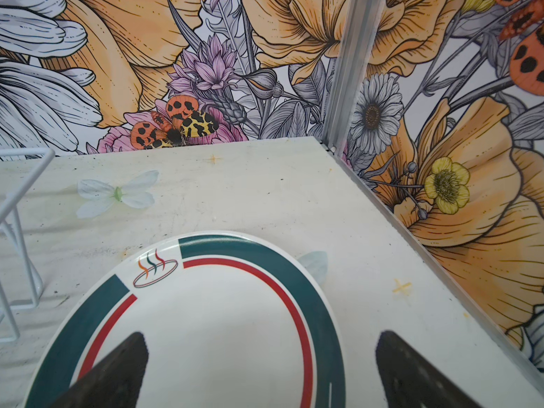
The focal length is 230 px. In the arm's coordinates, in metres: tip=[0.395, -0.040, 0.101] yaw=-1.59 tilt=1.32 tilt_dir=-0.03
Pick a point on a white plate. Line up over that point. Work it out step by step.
White plate: at (209, 333)
Where the gripper would land: (255, 395)
Offset right in the picture ≈ -0.034 m
Offset up in the picture ≈ 0.036 m
Picture right, in the arm's axes = (cos(yaw), sin(yaw)) = (cos(-1.59), sin(-1.59)) = (-0.019, -1.000)
Picture up, in the arm's axes = (-sin(yaw), cos(yaw)) = (1.000, -0.019)
Move = offset right × picture right + offset up × picture up = -0.034 × (-0.019, -1.000) + 0.036 × (1.000, -0.019) = (0.037, 0.033) m
Target = tip + move = (0.395, -0.040) + (0.037, 0.033) = (0.432, -0.007) m
Length of the move = √(0.037² + 0.033²) = 0.050 m
Lined up already (within 0.02 m)? 0.050 ≥ 0.02, so no
